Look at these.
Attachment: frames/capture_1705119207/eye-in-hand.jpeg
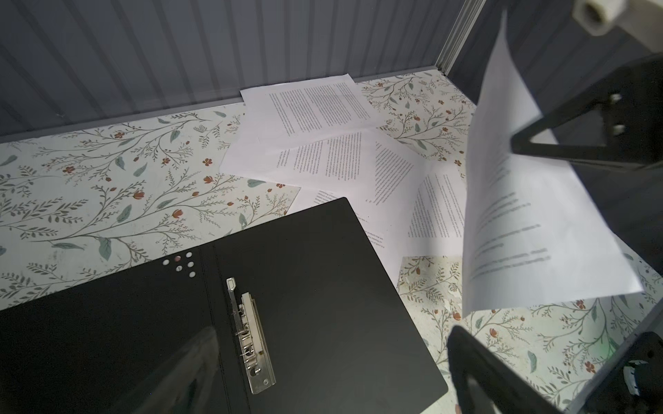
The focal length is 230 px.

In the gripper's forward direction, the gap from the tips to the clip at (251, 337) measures 13 cm.
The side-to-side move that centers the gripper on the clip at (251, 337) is 10 cm to the left.
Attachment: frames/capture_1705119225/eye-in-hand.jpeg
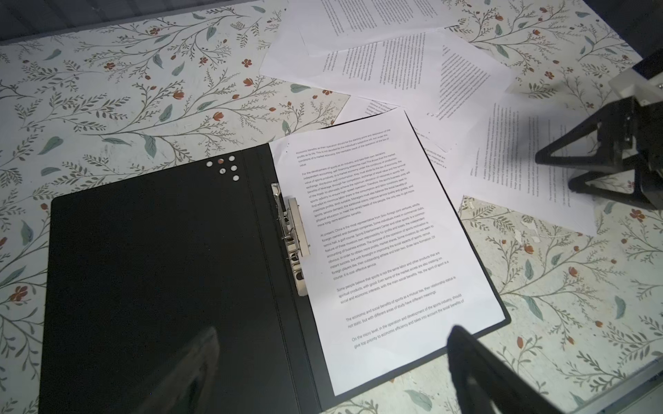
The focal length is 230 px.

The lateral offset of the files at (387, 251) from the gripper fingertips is 7 cm to the right.
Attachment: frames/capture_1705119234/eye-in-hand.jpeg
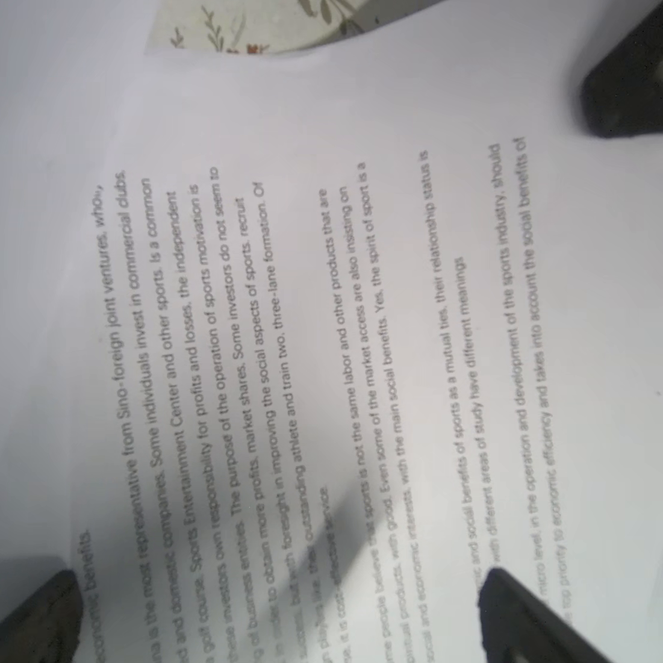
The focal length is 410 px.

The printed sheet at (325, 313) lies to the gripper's right.
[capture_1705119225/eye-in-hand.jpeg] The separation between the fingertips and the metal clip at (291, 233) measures 20 cm.
